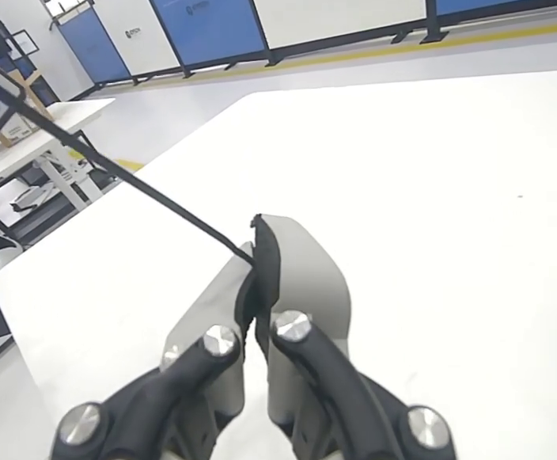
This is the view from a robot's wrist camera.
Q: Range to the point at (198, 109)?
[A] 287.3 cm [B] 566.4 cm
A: A
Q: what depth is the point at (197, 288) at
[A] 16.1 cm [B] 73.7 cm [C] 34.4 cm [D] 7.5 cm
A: C
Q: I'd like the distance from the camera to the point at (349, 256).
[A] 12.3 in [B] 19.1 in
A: A
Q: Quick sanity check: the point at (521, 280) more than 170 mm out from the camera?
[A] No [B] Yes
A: B
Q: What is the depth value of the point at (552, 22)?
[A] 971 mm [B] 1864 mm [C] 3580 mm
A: B
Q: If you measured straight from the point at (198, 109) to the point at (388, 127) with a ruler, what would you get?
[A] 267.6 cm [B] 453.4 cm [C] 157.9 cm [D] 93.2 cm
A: A
